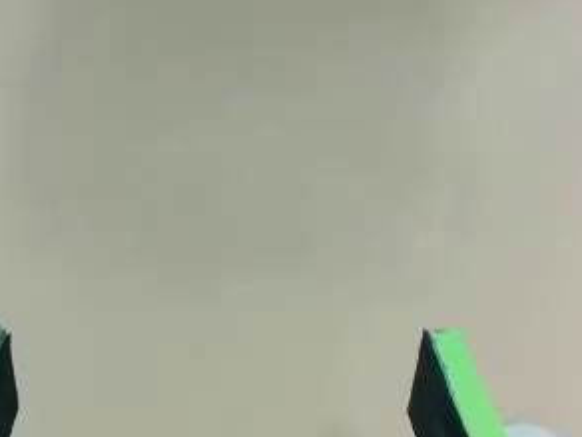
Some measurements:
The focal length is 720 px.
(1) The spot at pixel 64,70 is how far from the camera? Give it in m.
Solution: Looks like 0.359 metres.
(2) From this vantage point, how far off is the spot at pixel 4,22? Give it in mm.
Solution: Roughly 361 millimetres from the viewpoint.
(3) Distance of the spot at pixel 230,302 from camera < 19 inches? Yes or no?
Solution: yes
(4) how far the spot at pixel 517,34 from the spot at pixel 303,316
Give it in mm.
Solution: 199 millimetres or so.
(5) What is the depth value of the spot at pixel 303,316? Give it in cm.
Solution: It's 34.4 centimetres away.
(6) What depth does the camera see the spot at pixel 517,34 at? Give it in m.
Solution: The camera is 0.390 metres from the spot at pixel 517,34.
